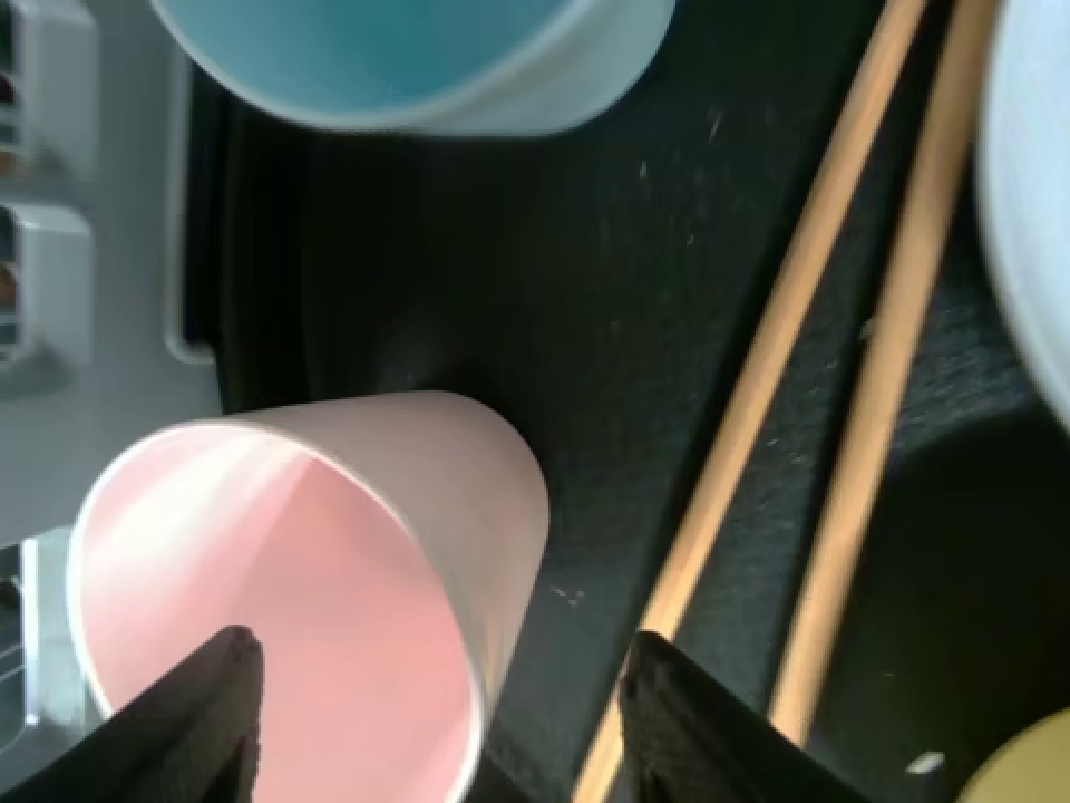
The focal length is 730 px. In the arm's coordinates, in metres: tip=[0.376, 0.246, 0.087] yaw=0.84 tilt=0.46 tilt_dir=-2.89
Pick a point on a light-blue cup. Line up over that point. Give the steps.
Light-blue cup: pixel (511, 68)
Spot straight below the gripper: (470, 622)
Gap right in the image ≈ 0.007 m
Gap up in the image ≈ 0.075 m
Image right, in the arm's axes = (cos(yaw), sin(yaw)) = (cos(0.84), sin(0.84)) = (0.667, 0.745)
Image up, in the arm's axes = (-sin(yaw), cos(yaw)) = (-0.745, 0.667)
Move = gap right × image right + gap up × image up = 0.007 × (0.667, 0.745) + 0.075 × (-0.745, 0.667) = (-0.051, 0.055) m
Goal = tip + move = (0.376, 0.246) + (-0.051, 0.055) = (0.325, 0.301) m
Distance to move = √((-0.051)² + 0.055²) = 0.075 m
Lined up to begin with (within 0.02 m)? 0.075 ≥ 0.02, so no
